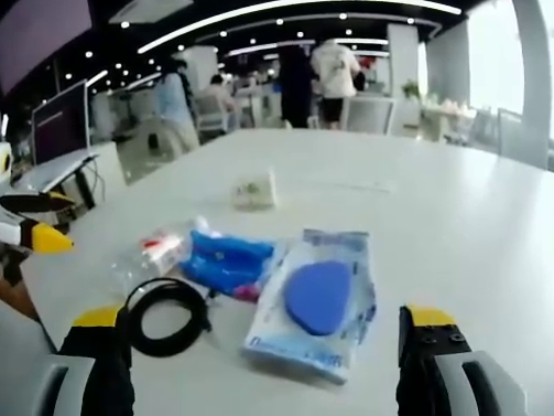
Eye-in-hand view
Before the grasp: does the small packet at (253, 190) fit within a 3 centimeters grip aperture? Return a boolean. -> false
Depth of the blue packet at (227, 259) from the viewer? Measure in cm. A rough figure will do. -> 31 centimeters
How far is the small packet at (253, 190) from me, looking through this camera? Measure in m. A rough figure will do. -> 0.43 meters
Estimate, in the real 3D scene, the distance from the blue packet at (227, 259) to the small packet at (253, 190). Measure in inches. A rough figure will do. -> 6 inches
